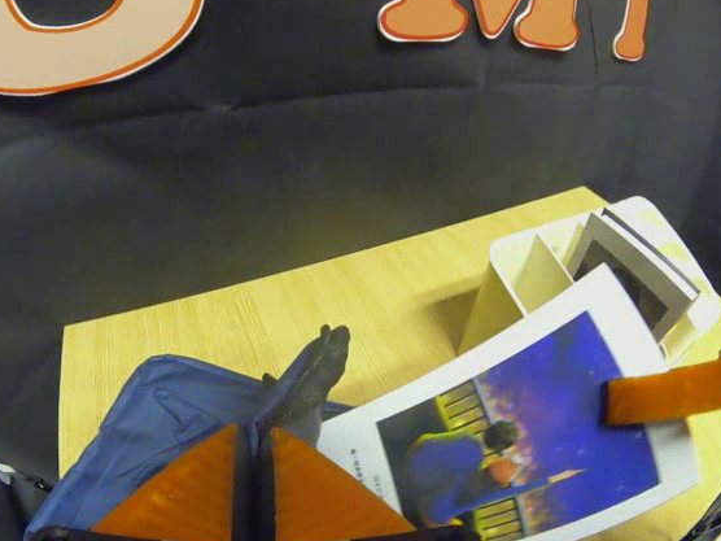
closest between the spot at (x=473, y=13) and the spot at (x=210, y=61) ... The spot at (x=210, y=61)
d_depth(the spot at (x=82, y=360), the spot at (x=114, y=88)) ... 190 millimeters
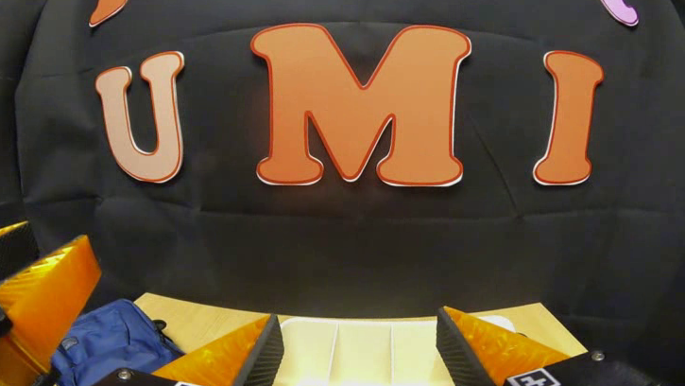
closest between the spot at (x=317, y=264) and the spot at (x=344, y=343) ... The spot at (x=344, y=343)
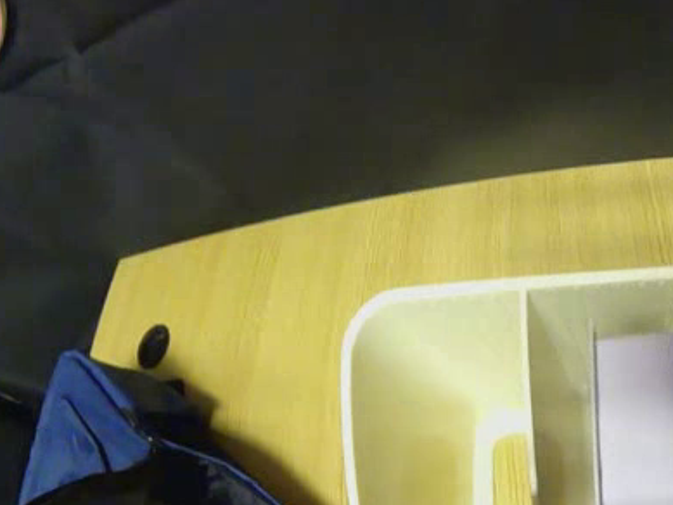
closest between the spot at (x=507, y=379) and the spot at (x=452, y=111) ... The spot at (x=507, y=379)
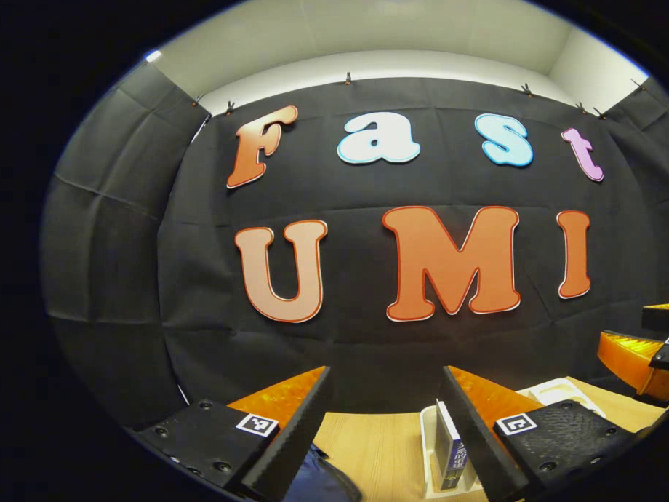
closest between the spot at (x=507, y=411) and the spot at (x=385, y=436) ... The spot at (x=507, y=411)
